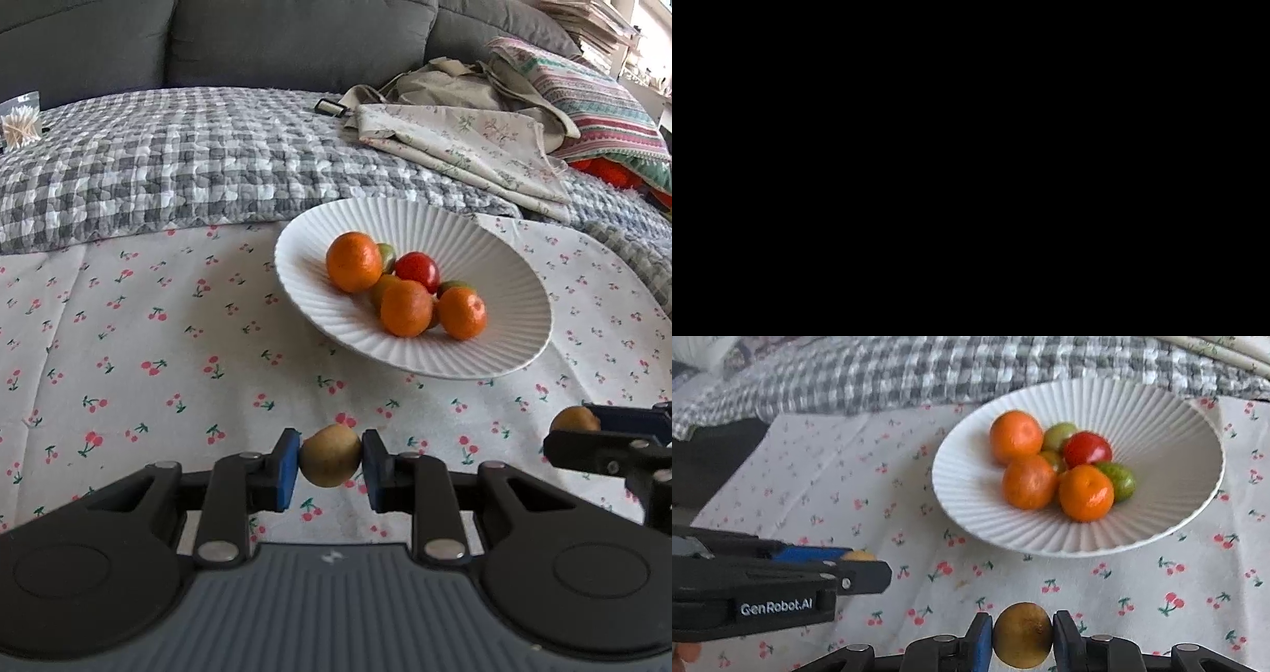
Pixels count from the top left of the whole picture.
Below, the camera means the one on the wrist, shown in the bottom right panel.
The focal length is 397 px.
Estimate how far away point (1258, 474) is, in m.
0.28
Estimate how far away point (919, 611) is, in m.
0.25
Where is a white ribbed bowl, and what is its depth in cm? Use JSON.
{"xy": [1173, 446], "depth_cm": 28.7}
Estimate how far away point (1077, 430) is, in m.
0.32
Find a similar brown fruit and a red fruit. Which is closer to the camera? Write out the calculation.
Similar brown fruit: at (1022, 635), depth ≈ 12.5 cm
Red fruit: at (1088, 448), depth ≈ 28.8 cm
Depths: 12.5 < 28.8
Answer: similar brown fruit
